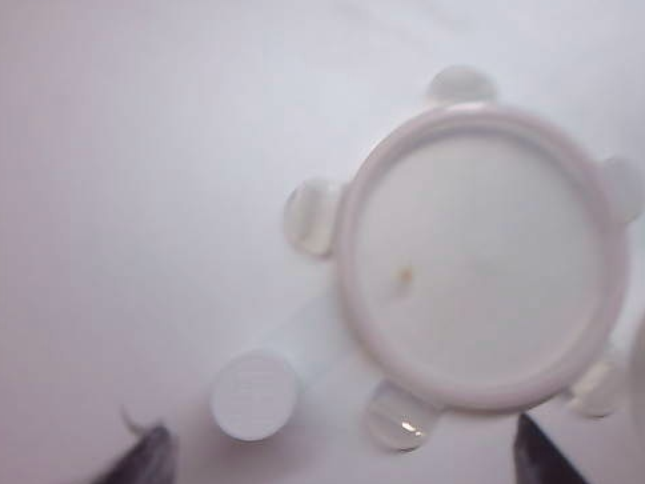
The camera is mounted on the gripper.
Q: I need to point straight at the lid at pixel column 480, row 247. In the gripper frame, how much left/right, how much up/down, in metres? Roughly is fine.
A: You'd move 0.05 metres to the right and 0.10 metres down.
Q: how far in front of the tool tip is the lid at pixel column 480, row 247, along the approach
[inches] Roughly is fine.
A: Approx. 8 inches.
